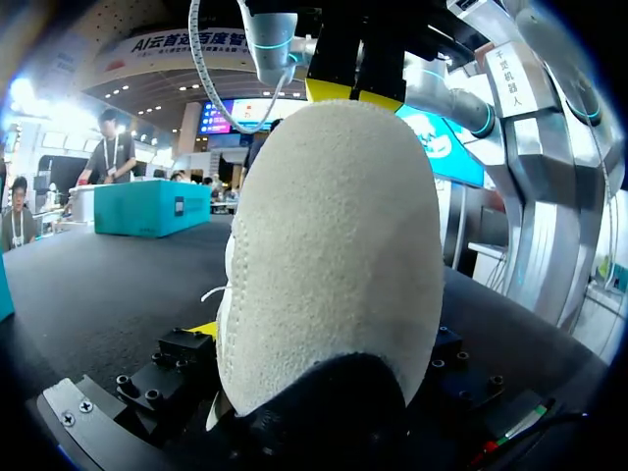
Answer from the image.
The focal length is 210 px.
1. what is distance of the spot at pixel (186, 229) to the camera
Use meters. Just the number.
0.54
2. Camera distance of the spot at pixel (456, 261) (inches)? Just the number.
64
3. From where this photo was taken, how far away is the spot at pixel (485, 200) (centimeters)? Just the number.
143
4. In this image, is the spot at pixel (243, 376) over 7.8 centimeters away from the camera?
No
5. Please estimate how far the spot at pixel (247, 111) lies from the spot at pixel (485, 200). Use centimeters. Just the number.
663
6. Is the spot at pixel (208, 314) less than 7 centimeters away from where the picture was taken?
No
